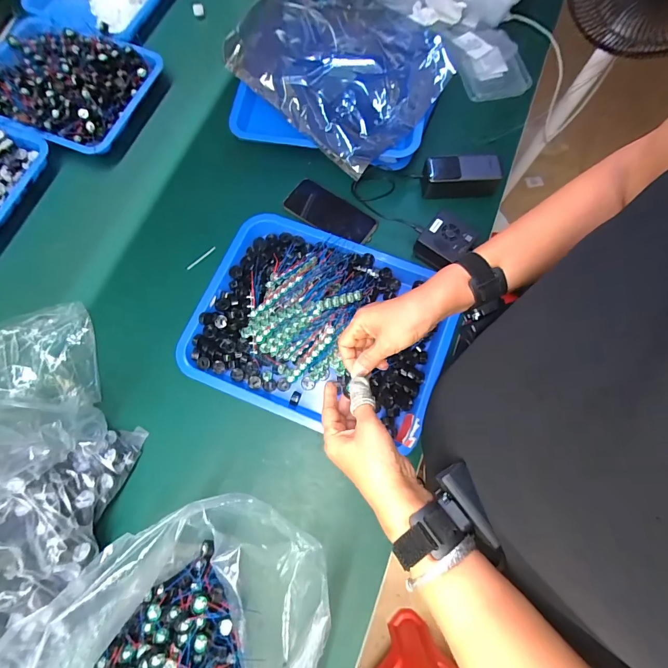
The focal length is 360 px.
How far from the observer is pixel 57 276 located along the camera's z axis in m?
0.71

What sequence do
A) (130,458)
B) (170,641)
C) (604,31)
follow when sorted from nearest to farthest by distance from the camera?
(170,641) → (130,458) → (604,31)

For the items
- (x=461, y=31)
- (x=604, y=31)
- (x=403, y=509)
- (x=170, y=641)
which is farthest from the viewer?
(x=461, y=31)

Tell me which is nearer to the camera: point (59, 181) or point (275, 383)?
point (275, 383)

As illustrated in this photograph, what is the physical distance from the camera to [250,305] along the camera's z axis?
0.53m

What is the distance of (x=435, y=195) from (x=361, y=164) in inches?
5.97

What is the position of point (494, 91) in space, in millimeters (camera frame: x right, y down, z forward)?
(313, -475, 698)

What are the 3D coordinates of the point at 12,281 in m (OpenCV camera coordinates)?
(-0.593, -0.097, 0.659)

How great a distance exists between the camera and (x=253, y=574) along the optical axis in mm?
474

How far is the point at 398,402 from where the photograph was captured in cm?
53.5

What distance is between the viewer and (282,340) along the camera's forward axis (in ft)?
1.72

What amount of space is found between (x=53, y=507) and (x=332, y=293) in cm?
45.2

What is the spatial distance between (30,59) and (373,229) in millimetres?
745

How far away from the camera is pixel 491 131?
714 mm

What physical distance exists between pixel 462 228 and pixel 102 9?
87.1 centimetres

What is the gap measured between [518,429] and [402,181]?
53.5 cm

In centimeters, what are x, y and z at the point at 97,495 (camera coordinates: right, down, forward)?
(-31.0, 21.2, 47.0)

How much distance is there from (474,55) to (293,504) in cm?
88.7

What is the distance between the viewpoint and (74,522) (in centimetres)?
44.0

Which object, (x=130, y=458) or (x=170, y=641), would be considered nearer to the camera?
(x=170, y=641)

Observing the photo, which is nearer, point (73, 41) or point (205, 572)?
point (205, 572)

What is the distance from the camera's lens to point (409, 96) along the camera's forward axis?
23.48 inches

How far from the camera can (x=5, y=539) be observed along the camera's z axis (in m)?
0.41
